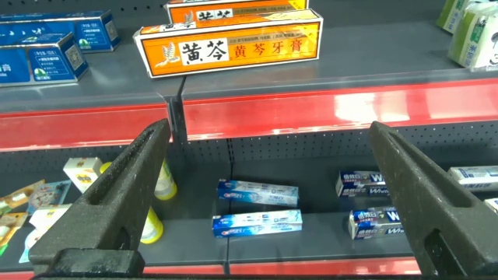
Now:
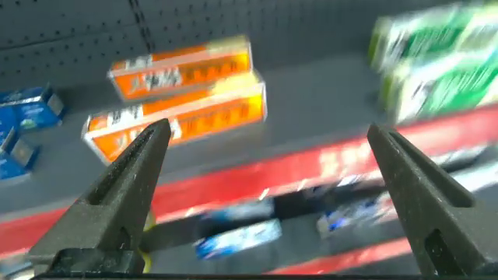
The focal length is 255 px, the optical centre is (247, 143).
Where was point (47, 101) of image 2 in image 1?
[105, 23]
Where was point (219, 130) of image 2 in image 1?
[268, 60]
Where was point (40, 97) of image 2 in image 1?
[99, 17]
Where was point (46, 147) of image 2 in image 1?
[95, 64]
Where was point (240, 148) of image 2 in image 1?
[288, 76]
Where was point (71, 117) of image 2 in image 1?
[123, 46]
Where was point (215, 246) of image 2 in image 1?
[233, 225]
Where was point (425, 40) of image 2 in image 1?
out of view
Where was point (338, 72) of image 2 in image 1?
[400, 32]
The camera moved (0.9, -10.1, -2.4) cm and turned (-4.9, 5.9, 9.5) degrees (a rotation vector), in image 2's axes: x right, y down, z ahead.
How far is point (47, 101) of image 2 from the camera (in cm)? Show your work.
Match in image 1: (105, 23)
Lens distortion: small
Without the rotation = (105, 23) rotated by (4.9, -5.9, -9.5) degrees = (39, 16)
Shift in y = 16 - 101 = -85 px
Pixels from centre = 16 - 143 = -127 px
Depth = (focal length · move down - pixels from centre · move ahead) / shift = (255 · (-10.1) - (-127) · (-2.4)) / (-85) = (-2575.5 - 304.8) / (-85) = -2880.3 / (-85) = 33.9 cm
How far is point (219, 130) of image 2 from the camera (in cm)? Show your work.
Match in image 1: (268, 60)
Lens distortion: small
Without the rotation = (268, 60) rotated by (4.9, -5.9, -9.5) degrees = (226, 35)
Shift in y = 35 - 130 = -95 px
Pixels from centre = 35 - 143 = -108 px
Depth = (focal length · move down - pixels from centre · move ahead) / shift = (255 · (-10.1) - (-108) · (-2.4)) / (-95) = (-2575.5 - 259.2) / (-95) = -2834.7 / (-95) = 29.8 cm
